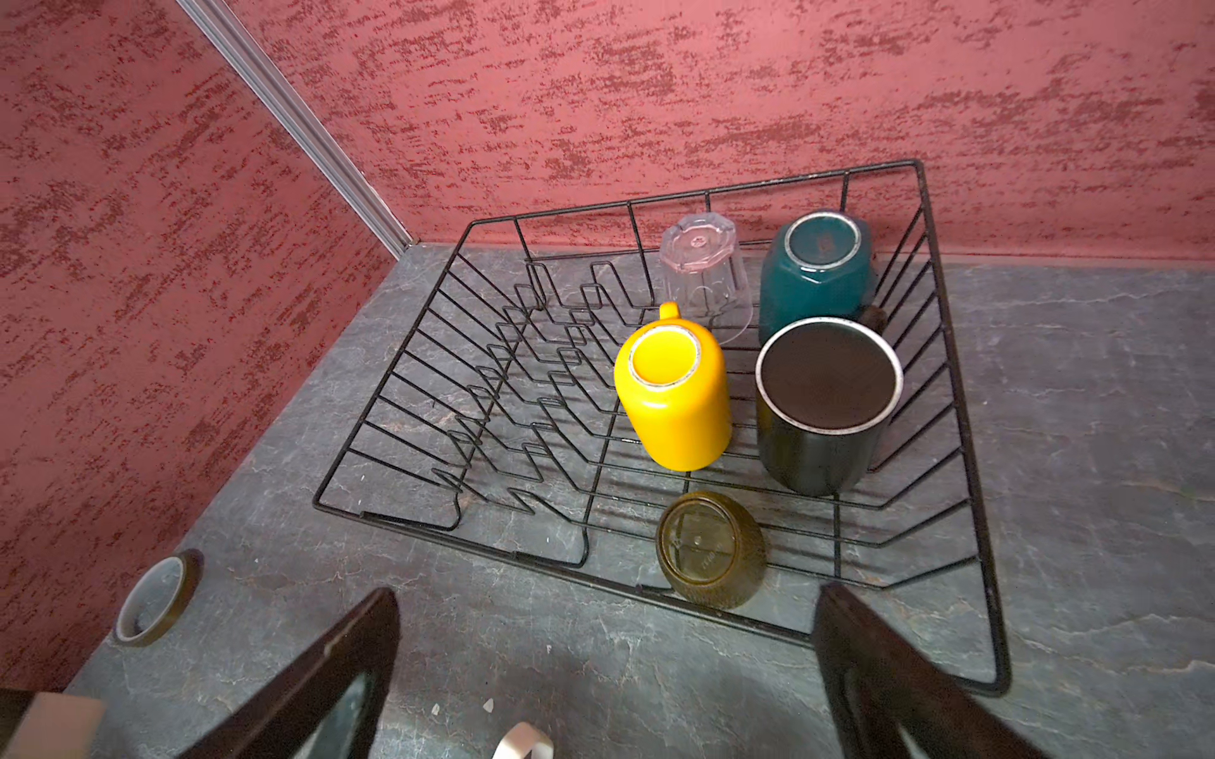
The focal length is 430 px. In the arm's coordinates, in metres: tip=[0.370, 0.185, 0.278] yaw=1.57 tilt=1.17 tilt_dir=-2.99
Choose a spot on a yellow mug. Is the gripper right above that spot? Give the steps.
Yellow mug: pixel (672, 391)
Going straight down, the gripper lands at: (732, 694)
Error right in the picture ≈ 0.006 m (measured parallel to the ground, though from here the point appears left of the landing spot)
Error up in the picture ≈ 0.147 m
Picture right, in the arm's axes = (cos(yaw), sin(yaw)) = (cos(1.57), sin(1.57)) = (0.001, 1.000)
Picture up, in the arm's axes = (-sin(yaw), cos(yaw)) = (-1.000, 0.001)
Move = error right × picture right + error up × picture up = 0.006 × (0.001, 1.000) + 0.147 × (-1.000, 0.001) = (-0.147, 0.006) m
Target = tip + move = (0.370, 0.185) + (-0.147, 0.006) = (0.223, 0.191) m
Length of the move = √((-0.147)² + 0.006²) = 0.147 m
Lined up (within 0.02 m)? 0.147 ≥ 0.02, so no
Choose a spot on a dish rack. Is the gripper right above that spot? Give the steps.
Dish rack: pixel (491, 460)
Going straight down, the gripper lands at: (732, 694)
Error right in the picture ≈ -0.213 m
Error up in the picture ≈ 0.200 m
Picture right, in the arm's axes = (cos(yaw), sin(yaw)) = (cos(1.57), sin(1.57)) = (0.001, 1.000)
Picture up, in the arm's axes = (-sin(yaw), cos(yaw)) = (-1.000, 0.001)
Move = error right × picture right + error up × picture up = -0.213 × (0.001, 1.000) + 0.200 × (-1.000, 0.001) = (-0.200, -0.213) m
Target = tip + move = (0.370, 0.185) + (-0.200, -0.213) = (0.170, -0.028) m
Length of the move = √((-0.200)² + (-0.213)²) = 0.292 m
Lined up (within 0.02 m)? 0.292 ≥ 0.02, so no
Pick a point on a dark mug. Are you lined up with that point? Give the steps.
Dark mug: pixel (829, 372)
Going straight down, the gripper lands at: (732, 694)
Error right in the picture ≈ 0.100 m
Error up in the picture ≈ 0.139 m
Picture right, in the arm's axes = (cos(yaw), sin(yaw)) = (cos(1.57), sin(1.57)) = (0.001, 1.000)
Picture up, in the arm's axes = (-sin(yaw), cos(yaw)) = (-1.000, 0.001)
Move = error right × picture right + error up × picture up = 0.100 × (0.001, 1.000) + 0.139 × (-1.000, 0.001) = (-0.139, 0.100) m
Target = tip + move = (0.370, 0.185) + (-0.139, 0.100) = (0.231, 0.285) m
Length of the move = √((-0.139)² + 0.100²) = 0.171 m
Lined up (within 0.02 m)? 0.171 ≥ 0.02, so no
